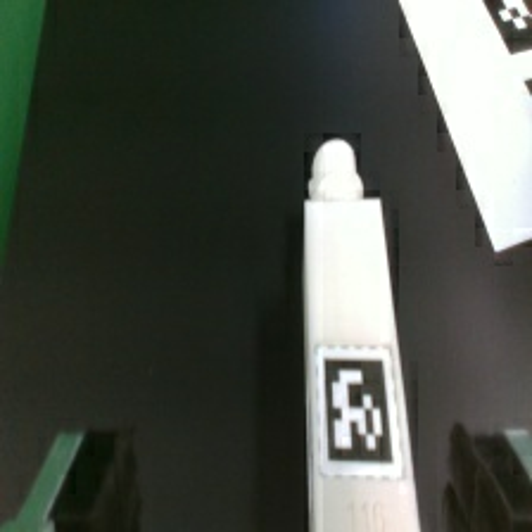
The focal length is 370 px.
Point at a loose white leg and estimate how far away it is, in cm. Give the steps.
Pixel: (352, 321)
Endpoints: (305, 339), (395, 335)
Size in pixels = √((395 − 305)² + (339 − 335)²) = 90 px
Physical size ≈ 3.1 cm
Distance = focal length × physical size ÷ size in pixels = 370 × 3.1 ÷ 90 = 12.7 cm
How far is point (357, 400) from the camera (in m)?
0.122
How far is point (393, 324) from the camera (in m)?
0.131
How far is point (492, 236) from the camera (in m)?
0.179
